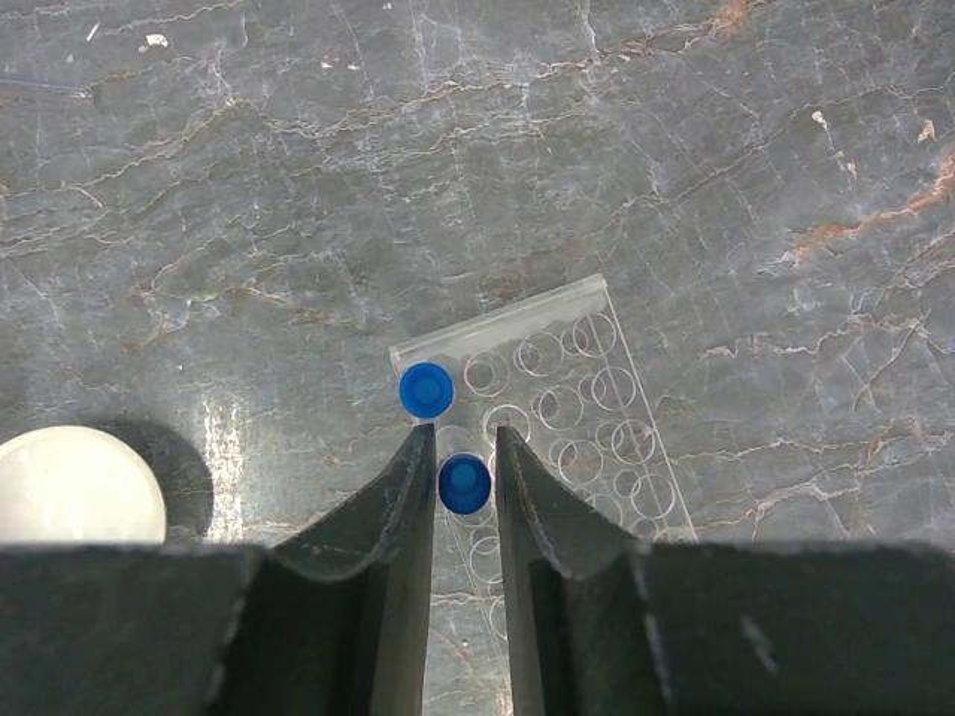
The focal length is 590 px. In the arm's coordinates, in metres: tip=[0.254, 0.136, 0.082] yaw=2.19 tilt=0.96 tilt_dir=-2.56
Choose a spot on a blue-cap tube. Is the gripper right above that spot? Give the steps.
Blue-cap tube: pixel (464, 481)
Where the gripper would land: (466, 440)
Error right in the picture ≈ -0.002 m
Error up in the picture ≈ -0.007 m
Picture right, in the arm's axes = (cos(yaw), sin(yaw)) = (cos(2.19), sin(2.19)) = (-0.580, 0.814)
Picture up, in the arm's axes = (-sin(yaw), cos(yaw)) = (-0.814, -0.580)
Move = error right × picture right + error up × picture up = -0.002 × (-0.580, 0.814) + (-0.007) × (-0.814, -0.580) = (0.007, 0.002) m
New position = tip + move = (0.254, 0.136) + (0.007, 0.002) = (0.261, 0.138) m
Length of the move = √(0.007² + 0.002²) = 0.007 m
Lined up (within 0.02 m)? 0.007 < 0.02, so yes
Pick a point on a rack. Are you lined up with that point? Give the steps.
Rack: pixel (597, 404)
Where the gripper would land: (466, 440)
Error right in the picture ≈ 0.053 m
Error up in the picture ≈ 0.011 m
Picture right, in the arm's axes = (cos(yaw), sin(yaw)) = (cos(2.19), sin(2.19)) = (-0.580, 0.814)
Picture up, in the arm's axes = (-sin(yaw), cos(yaw)) = (-0.814, -0.580)
Move = error right × picture right + error up × picture up = 0.053 × (-0.580, 0.814) + 0.011 × (-0.814, -0.580) = (-0.040, 0.037) m
New position = tip + move = (0.254, 0.136) + (-0.040, 0.037) = (0.214, 0.173) m
Length of the move = √((-0.040)² + 0.037²) = 0.054 m
Lined up (within 0.02 m)? 0.054 ≥ 0.02, so no
